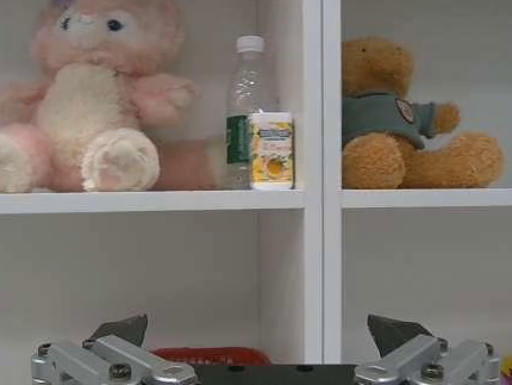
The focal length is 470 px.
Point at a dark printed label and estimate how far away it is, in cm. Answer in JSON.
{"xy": [237, 132], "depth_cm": 53.5}
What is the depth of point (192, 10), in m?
0.660
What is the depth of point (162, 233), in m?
0.674
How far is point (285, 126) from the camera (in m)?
0.480
